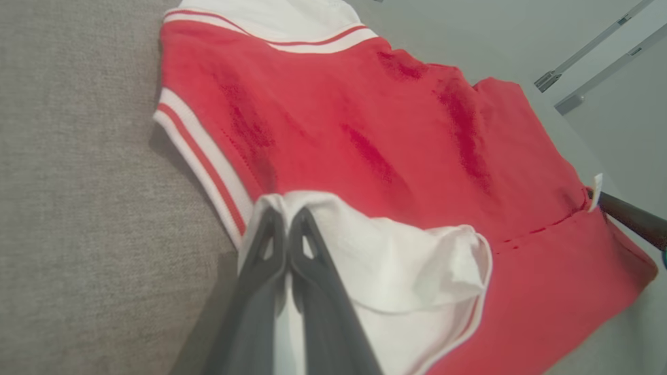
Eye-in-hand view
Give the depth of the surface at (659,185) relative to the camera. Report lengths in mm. 1088
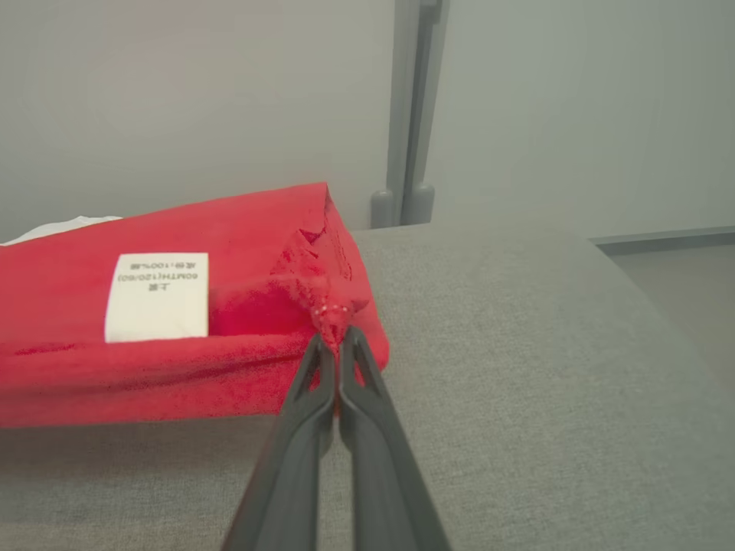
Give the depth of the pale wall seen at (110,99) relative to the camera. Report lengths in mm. 477
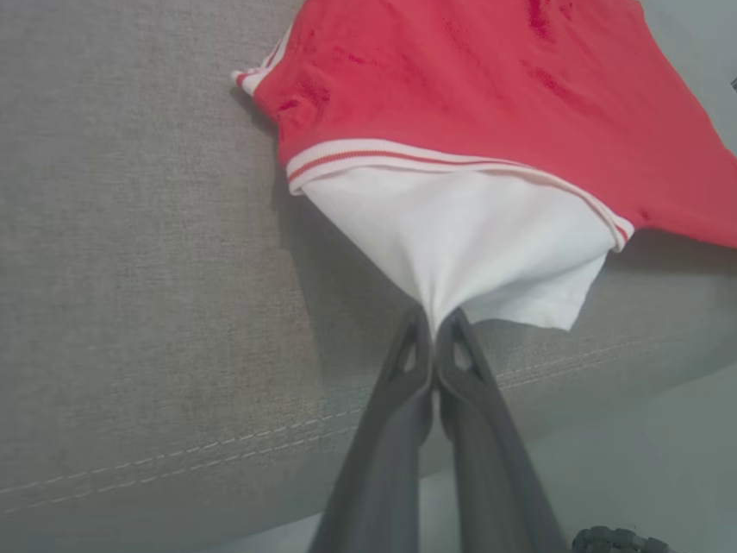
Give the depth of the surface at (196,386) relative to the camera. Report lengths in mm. 163
